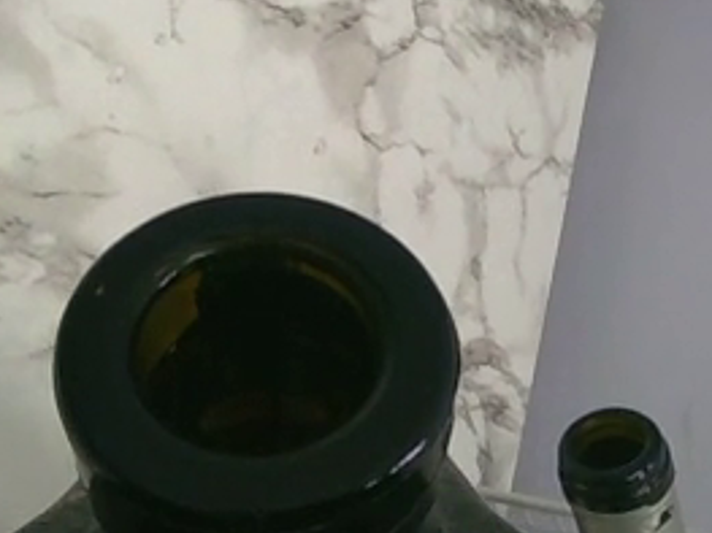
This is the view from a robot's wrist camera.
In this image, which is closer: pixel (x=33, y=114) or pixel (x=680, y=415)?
Pixel (x=33, y=114).
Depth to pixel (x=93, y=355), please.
9.1 centimetres.
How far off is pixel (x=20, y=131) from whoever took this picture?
29.2 centimetres.
